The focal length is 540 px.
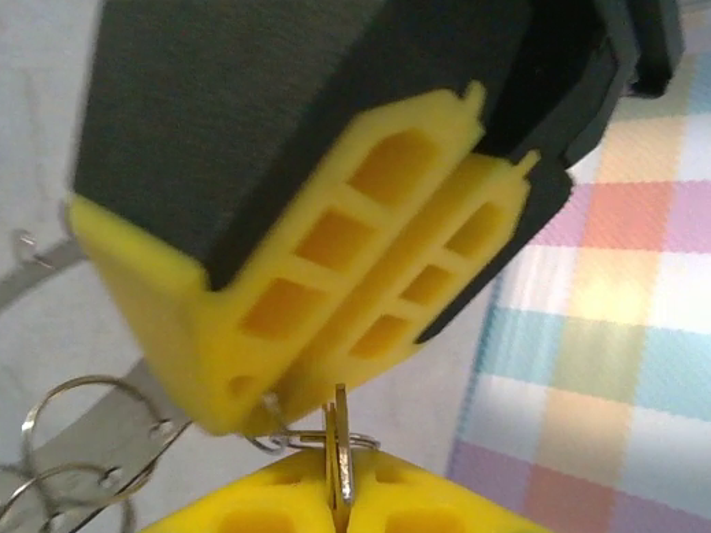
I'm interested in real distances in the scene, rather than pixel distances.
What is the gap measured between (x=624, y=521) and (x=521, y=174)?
577 mm

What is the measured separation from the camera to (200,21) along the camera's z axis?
0.207 ft

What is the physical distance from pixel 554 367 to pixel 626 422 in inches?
3.68

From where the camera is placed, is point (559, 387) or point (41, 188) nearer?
point (41, 188)

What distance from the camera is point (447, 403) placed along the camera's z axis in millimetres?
608

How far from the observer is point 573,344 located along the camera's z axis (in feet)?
2.051

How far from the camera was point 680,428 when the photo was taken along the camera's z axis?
21.14 inches

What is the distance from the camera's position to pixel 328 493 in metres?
0.074

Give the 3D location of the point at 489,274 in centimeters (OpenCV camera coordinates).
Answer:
(2.3, 0.1, 9.5)

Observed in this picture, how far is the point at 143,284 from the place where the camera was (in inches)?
2.47

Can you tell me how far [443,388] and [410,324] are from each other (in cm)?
52.8

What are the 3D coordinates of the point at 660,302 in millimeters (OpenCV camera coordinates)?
(329, 39, 591)

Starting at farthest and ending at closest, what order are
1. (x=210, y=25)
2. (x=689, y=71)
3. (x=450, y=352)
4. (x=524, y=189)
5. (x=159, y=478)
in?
(x=689, y=71) > (x=450, y=352) > (x=159, y=478) > (x=524, y=189) > (x=210, y=25)

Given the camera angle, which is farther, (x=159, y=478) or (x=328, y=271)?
(x=159, y=478)

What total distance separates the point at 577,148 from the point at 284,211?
0.176 ft

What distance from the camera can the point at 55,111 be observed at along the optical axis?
0.277m

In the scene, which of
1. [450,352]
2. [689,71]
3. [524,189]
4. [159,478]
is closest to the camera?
[524,189]

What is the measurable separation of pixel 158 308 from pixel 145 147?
20 millimetres

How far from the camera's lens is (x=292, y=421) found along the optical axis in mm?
92

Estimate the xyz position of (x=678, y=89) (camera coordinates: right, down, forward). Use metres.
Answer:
(0.393, -0.215, 0.672)

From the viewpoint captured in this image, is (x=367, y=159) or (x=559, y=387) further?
(x=559, y=387)

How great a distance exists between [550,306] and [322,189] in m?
0.647

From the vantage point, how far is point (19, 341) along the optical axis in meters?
0.270
